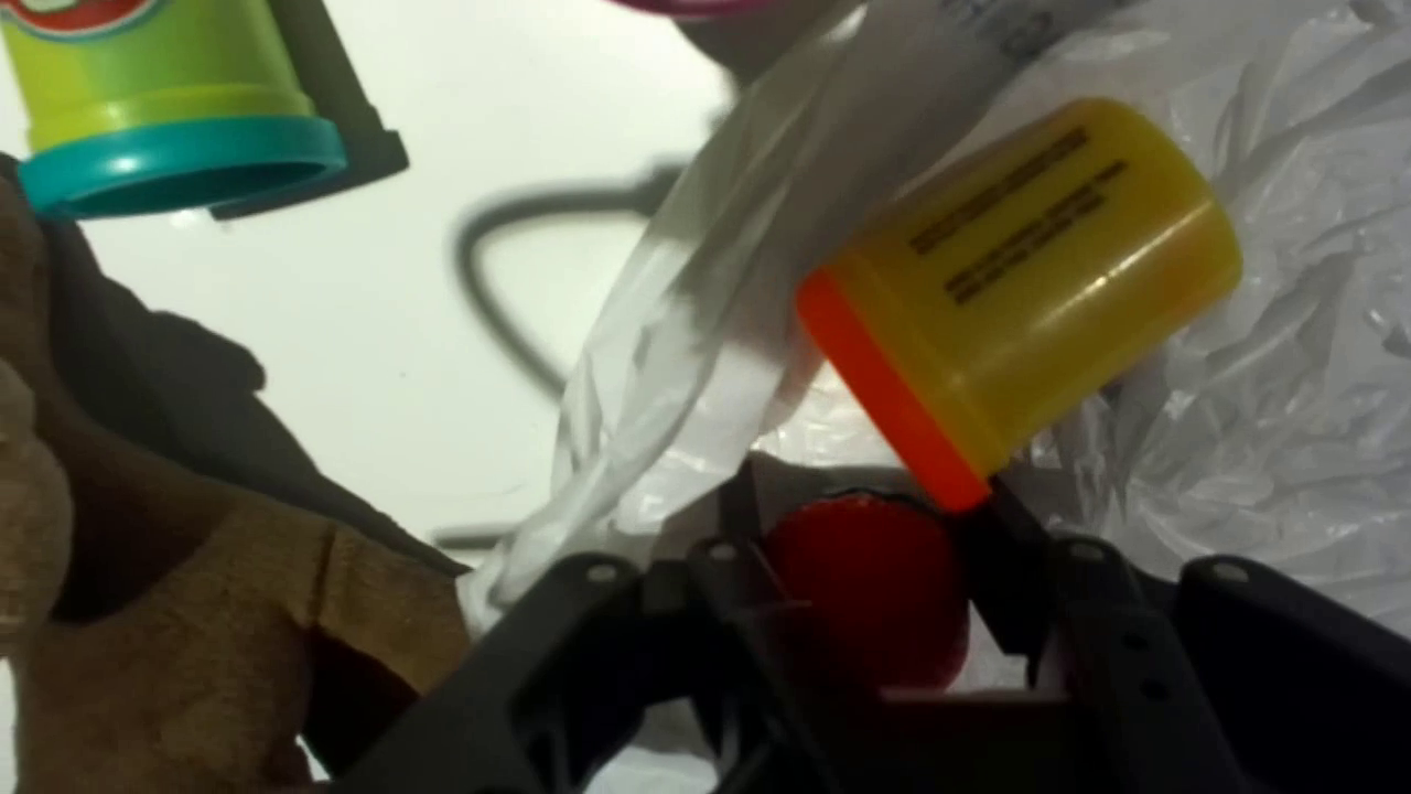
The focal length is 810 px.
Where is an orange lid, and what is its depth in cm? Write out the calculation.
Location: (894, 386)
Edges: (803, 284), (972, 507)
Size in pixels = √((972 - 803)² + (507 - 284)²) = 280 px
Actual size ≈ 4.3 cm
Depth = focal length × actual size / size in pixels = 810 × 4.3 / 280 = 12.4 cm
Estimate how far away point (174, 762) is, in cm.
15.0
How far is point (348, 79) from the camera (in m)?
0.166
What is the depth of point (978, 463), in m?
0.117
